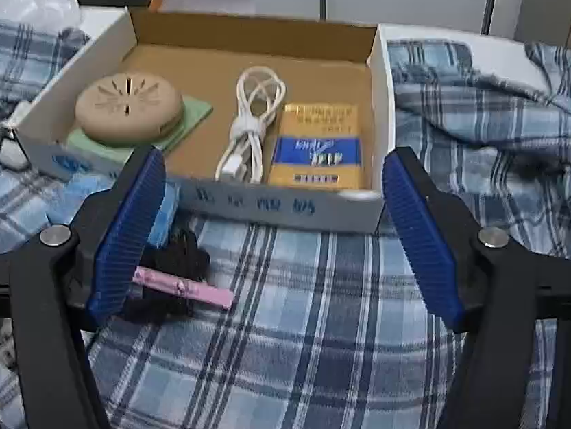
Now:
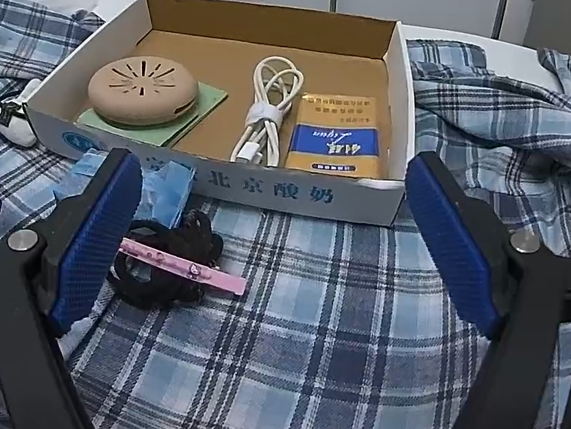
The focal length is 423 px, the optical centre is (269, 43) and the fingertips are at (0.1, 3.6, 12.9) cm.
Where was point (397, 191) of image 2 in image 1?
[379, 200]
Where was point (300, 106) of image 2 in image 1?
[283, 117]
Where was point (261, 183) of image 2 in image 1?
[244, 198]
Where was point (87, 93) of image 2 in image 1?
[74, 113]
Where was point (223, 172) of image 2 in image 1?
[207, 188]
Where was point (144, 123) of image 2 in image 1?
[131, 142]
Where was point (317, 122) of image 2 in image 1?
[300, 133]
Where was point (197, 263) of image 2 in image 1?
[184, 279]
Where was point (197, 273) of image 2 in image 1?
[185, 289]
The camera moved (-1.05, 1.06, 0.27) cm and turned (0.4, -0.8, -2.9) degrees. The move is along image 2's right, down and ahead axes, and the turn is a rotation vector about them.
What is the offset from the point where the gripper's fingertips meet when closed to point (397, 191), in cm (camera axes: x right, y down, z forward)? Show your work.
Same point in image 1: (379, 200)
Lens distortion: too large to triangulate
Depth by eye: about 19.8 cm
Right of the camera: about 6.5 cm
Down from the camera: about 7.5 cm
Offset = (right, down, depth) - fingertips = (6.5, 7.5, 19.8) - (0.1, 3.6, 12.9) = (6.4, 3.9, 6.9) cm
Is that point where the fingertips would close? no
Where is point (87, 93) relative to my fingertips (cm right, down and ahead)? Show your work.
Same point in image 1: (74, 113)
Lens distortion: too large to triangulate
Depth by eye: about 28.4 cm
Right of the camera: about -13.2 cm
Down from the camera: about 3.6 cm
Offset = (right, down, depth) - fingertips = (-13.2, 3.6, 28.4) - (0.1, 3.6, 12.9) = (-13.3, 0.0, 15.5) cm
Is that point where the fingertips would close? no
